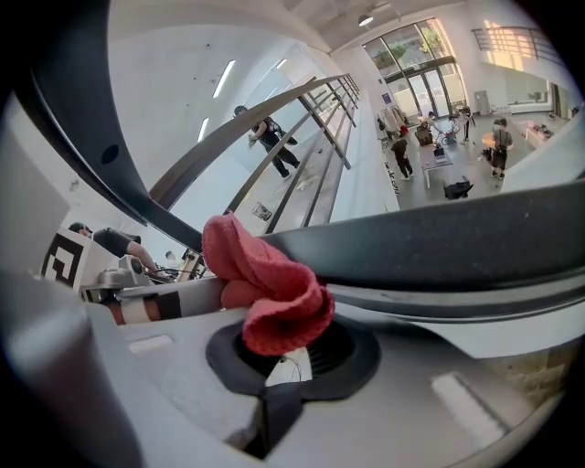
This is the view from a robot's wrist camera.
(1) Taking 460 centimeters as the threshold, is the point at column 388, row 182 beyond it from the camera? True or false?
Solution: False
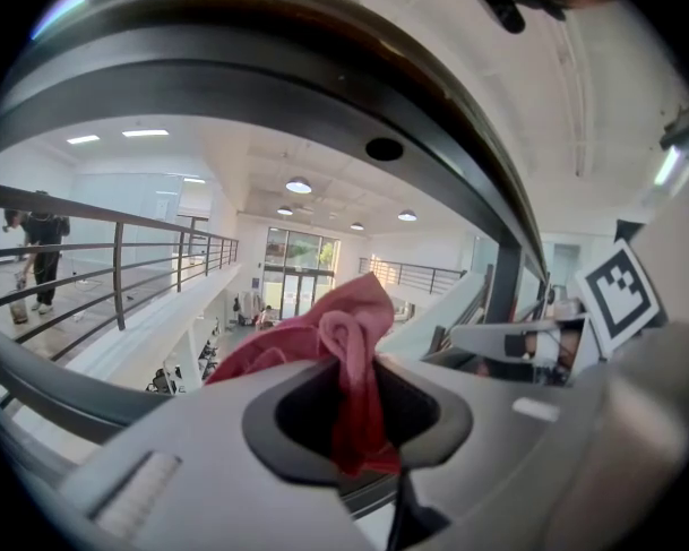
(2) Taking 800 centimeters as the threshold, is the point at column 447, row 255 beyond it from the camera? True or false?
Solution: False
